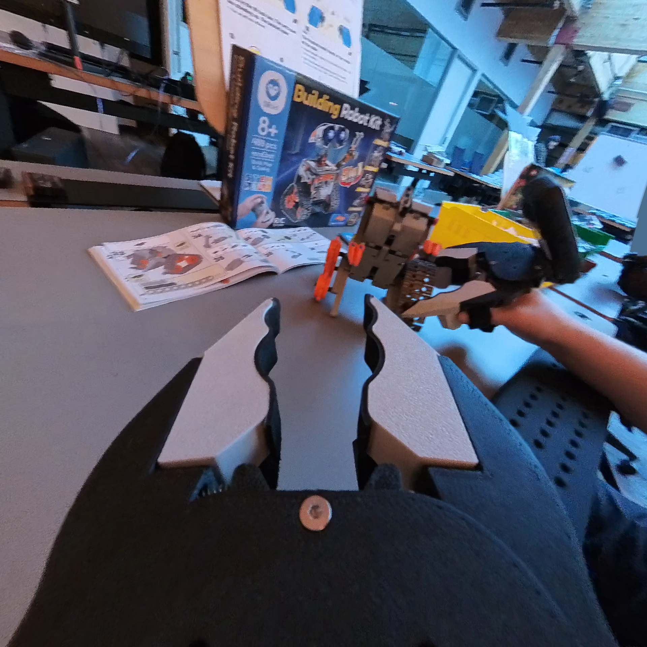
Q: i need the depth for the grey table at pixel (88, 349)
A: 21.7 centimeters or so.
Q: What depth would a depth sensor at the camera report for the surface at (211, 25)?
A: Depth: 37.1 centimeters.
Q: What is the depth value of the open instruction booklet at pixel (210, 258)?
A: 34.5 centimeters from the camera.
Q: When you look at this photo, can you tell me which of the two, the surface at (596, 210) or the yellow bin at pixel (472, 224), is positioned farther away from the camera that took it?
A: Farther: the surface at (596, 210)
